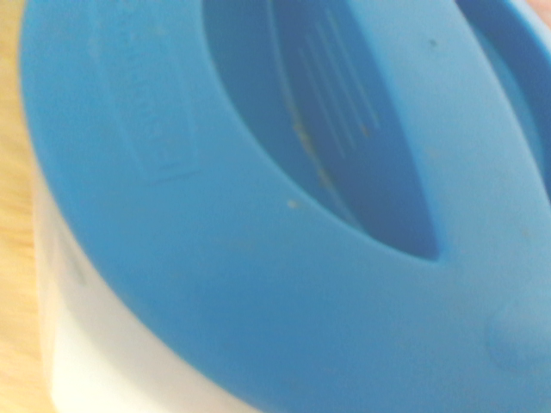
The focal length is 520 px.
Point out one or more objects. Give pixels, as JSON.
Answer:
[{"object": "blue lid", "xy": [259, 215]}]

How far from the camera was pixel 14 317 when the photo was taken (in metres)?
0.372

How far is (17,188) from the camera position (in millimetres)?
393

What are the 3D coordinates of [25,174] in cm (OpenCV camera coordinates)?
(-18.9, -2.1, 39.6)

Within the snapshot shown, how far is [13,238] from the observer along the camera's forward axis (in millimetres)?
384

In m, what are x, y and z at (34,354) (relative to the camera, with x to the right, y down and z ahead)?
(-0.170, 0.107, 0.369)

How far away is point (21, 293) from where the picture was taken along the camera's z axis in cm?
37.7

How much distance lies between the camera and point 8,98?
405 millimetres

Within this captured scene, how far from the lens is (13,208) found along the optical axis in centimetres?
38.9

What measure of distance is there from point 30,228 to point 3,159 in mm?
57

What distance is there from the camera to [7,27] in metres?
0.415

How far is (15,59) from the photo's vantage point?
1.354 feet
